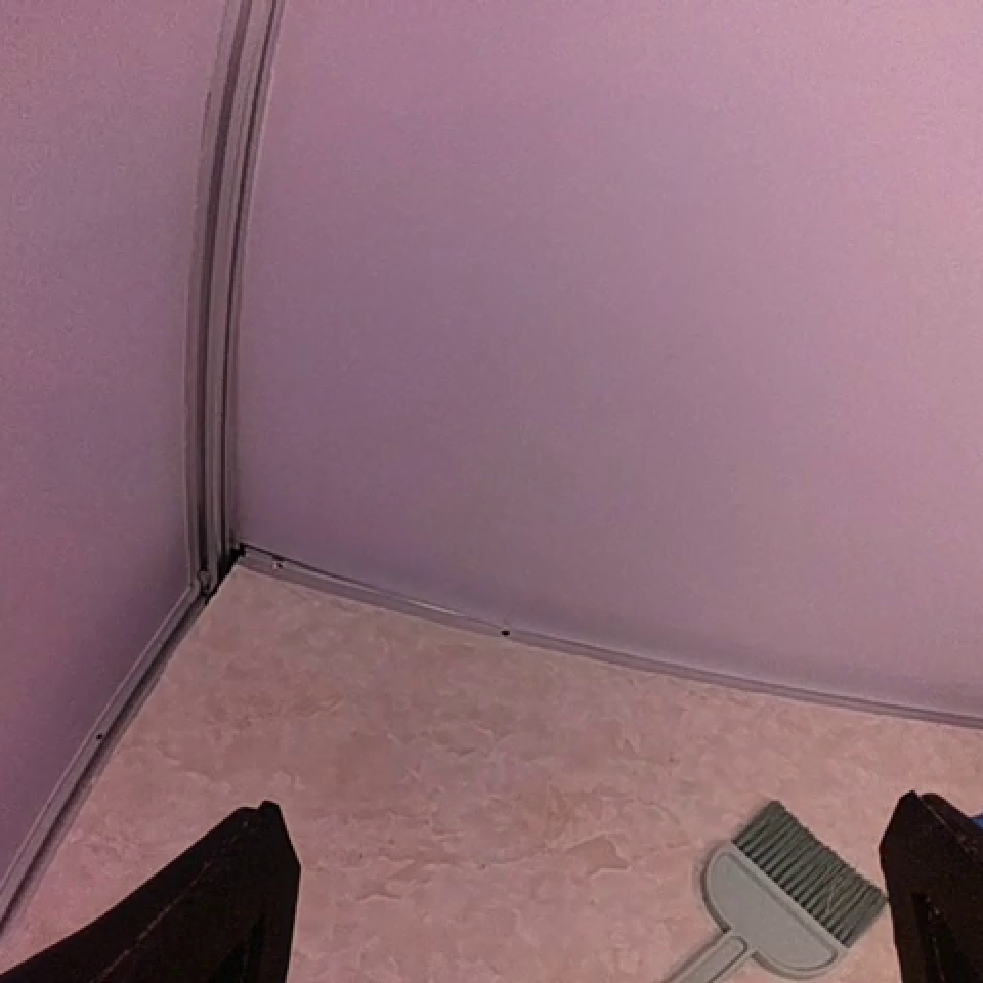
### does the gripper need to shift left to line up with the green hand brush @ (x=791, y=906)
No.

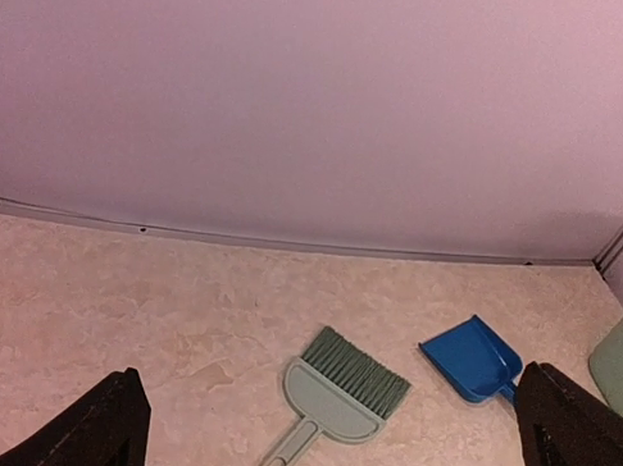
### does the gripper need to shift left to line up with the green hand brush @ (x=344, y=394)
No.

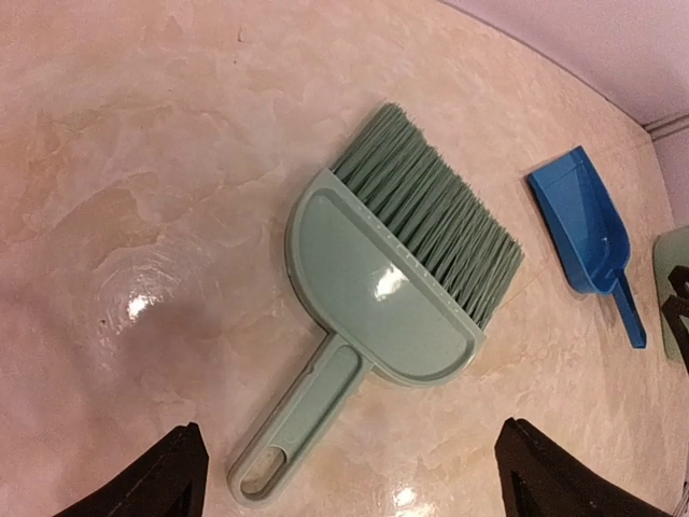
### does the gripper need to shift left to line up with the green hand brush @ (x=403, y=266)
No.

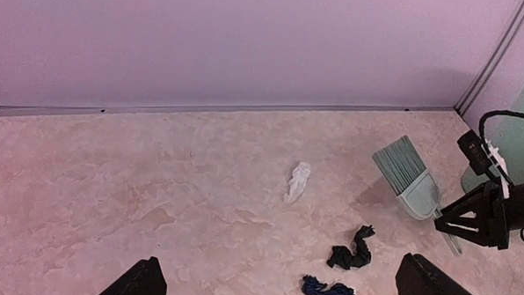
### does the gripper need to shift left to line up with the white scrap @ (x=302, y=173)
No.

